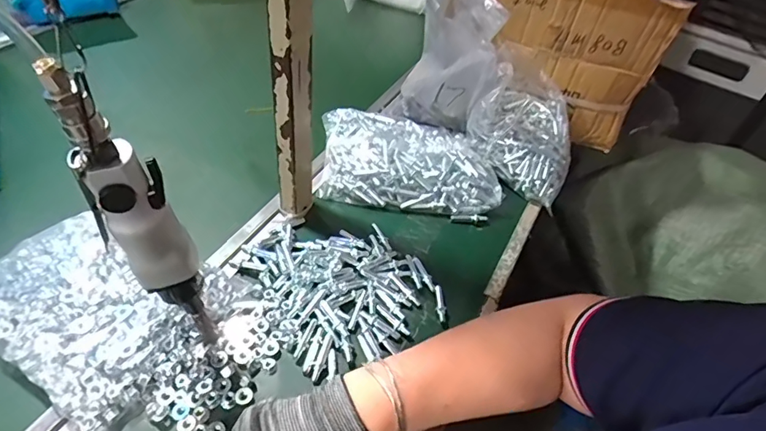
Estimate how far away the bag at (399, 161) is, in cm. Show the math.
Endpoints: (323, 172), (503, 194)
True size ≈ 27.1 cm
Apparent size = sqrt((503 - 323)^2 + (194 - 172)^2) = 181 px
Focal length ≈ 480 px
Depth = focal length * true size / apparent size = 480 * 27.1 / 181 = 71.9 cm
